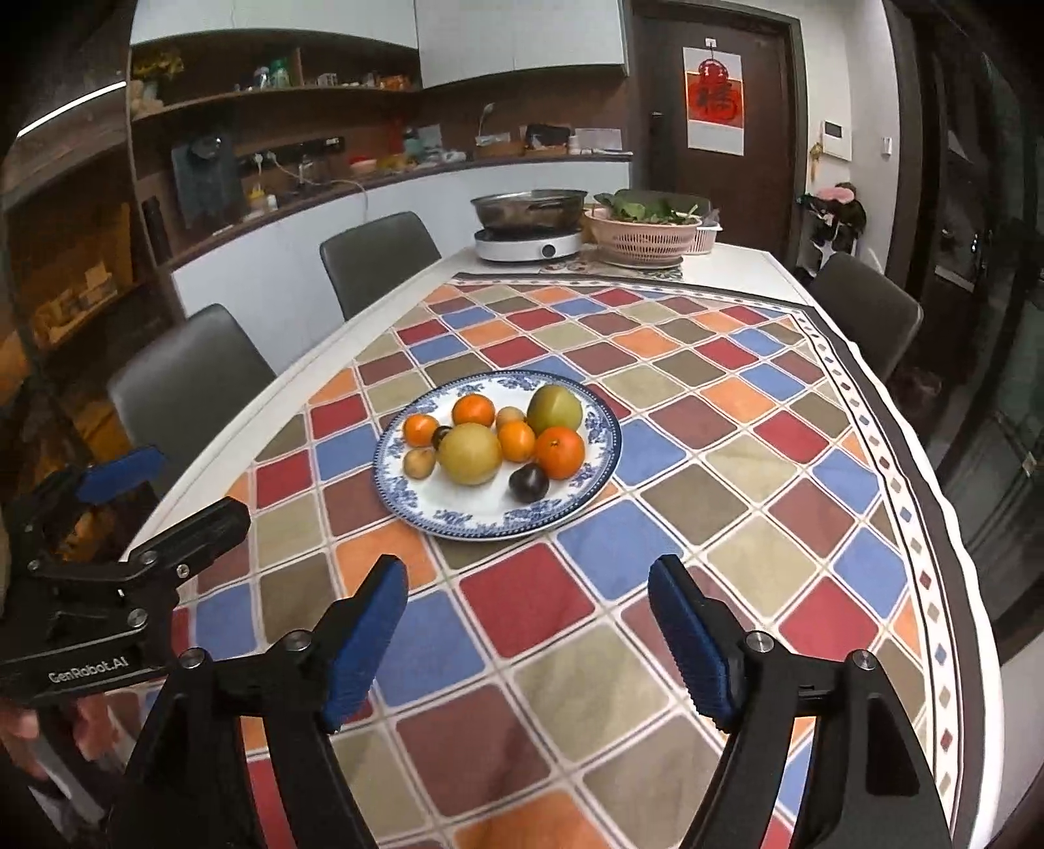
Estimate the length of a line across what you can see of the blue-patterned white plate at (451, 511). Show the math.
True size: about 21.3 cm
Edges: (374, 480), (620, 431)
Size in pixels = sqrt((620 - 374)^2 + (480 - 431)^2) = 251 px
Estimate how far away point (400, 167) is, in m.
1.580
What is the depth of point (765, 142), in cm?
143.3
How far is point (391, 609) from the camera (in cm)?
10.3
